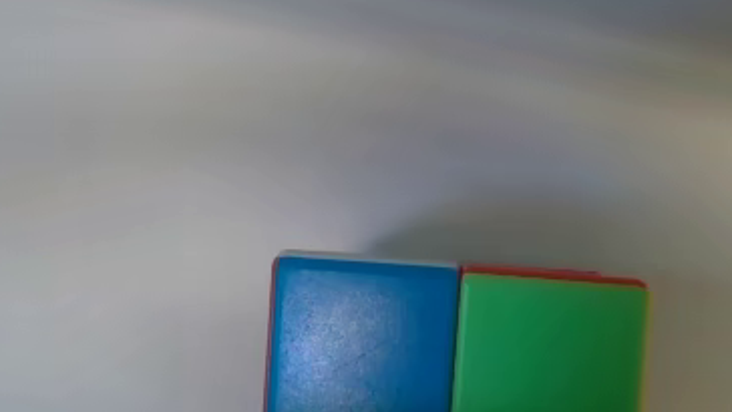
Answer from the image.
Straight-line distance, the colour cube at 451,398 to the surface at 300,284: 0.026 metres.
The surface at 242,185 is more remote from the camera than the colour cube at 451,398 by 0.083 metres.
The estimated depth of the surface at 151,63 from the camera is 0.184 metres.
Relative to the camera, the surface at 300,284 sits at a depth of 0.092 metres.
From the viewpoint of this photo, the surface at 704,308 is 0.159 metres away.
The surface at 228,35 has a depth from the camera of 0.187 metres.
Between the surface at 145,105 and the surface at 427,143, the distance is 0.073 metres.
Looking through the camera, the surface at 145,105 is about 0.179 metres away.
